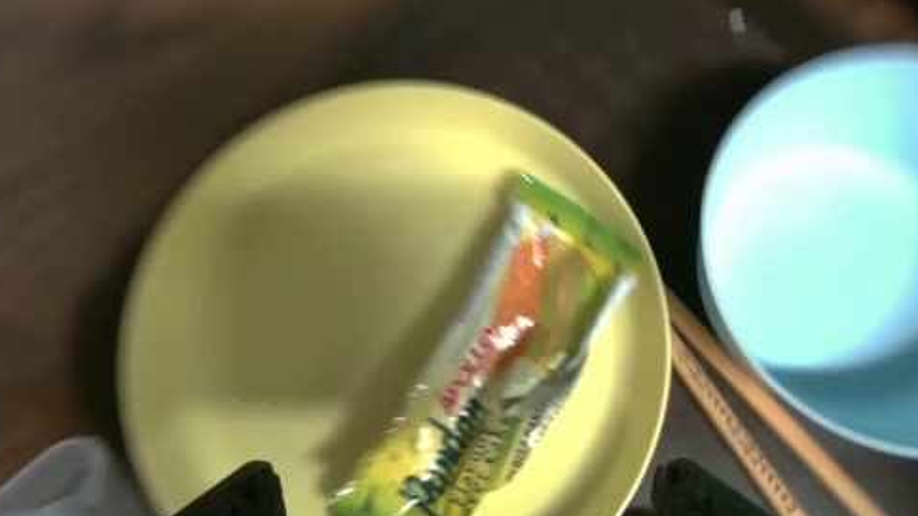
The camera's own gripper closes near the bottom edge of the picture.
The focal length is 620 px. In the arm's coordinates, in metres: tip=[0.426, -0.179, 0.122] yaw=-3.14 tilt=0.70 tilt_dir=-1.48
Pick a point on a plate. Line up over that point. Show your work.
Plate: pixel (321, 238)
Going straight down, the gripper lands at: (483, 458)
Error right in the image ≈ -0.063 m
Error up in the image ≈ 0.080 m
Image right, in the arm's axes = (cos(yaw), sin(yaw)) = (cos(-3.14), sin(-3.14)) = (-1.000, -0.002)
Image up, in the arm's axes = (-sin(yaw), cos(yaw)) = (0.002, -1.000)
Move = error right · image right + error up · image up = -0.063 · (-1.000, -0.002) + 0.080 · (0.002, -1.000) = (0.063, -0.080) m
Goal = tip + move = (0.426, -0.179) + (0.063, -0.080) = (0.489, -0.259) m
Distance to move = √(0.063² + (-0.080)²) = 0.102 m
Lined up before the move (within 0.02 m)? 0.102 ≥ 0.02, so no
